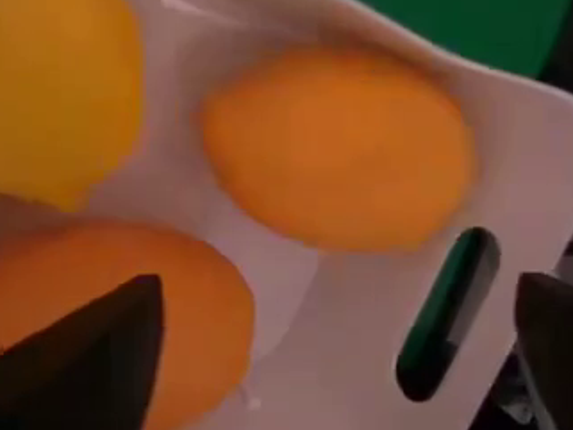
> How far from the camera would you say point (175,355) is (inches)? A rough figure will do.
about 6 inches
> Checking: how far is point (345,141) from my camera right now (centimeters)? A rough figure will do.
about 15 centimeters
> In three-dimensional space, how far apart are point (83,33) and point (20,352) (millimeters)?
about 68 millimeters
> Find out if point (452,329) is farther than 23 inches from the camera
nope
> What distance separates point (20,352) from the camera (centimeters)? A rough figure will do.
about 7 centimeters
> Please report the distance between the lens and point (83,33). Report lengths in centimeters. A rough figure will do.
about 11 centimeters
